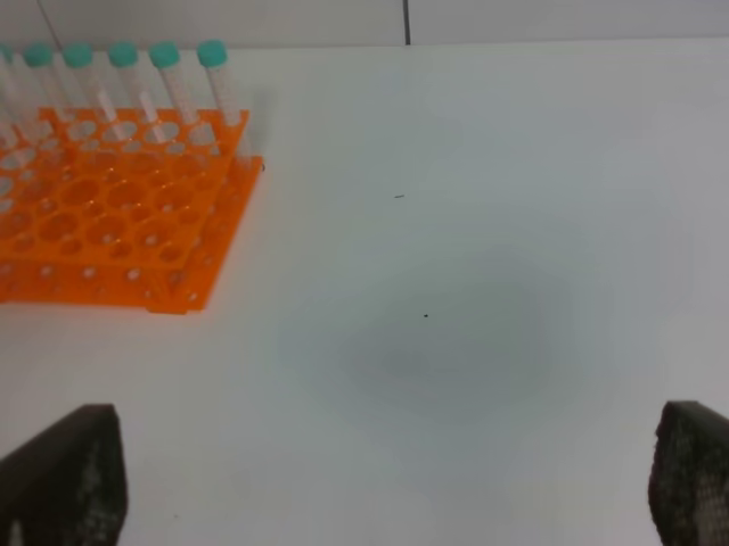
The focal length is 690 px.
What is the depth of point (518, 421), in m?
0.420
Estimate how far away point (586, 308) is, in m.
0.473
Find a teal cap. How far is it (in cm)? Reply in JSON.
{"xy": [76, 54], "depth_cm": 53.9}
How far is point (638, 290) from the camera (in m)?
0.481
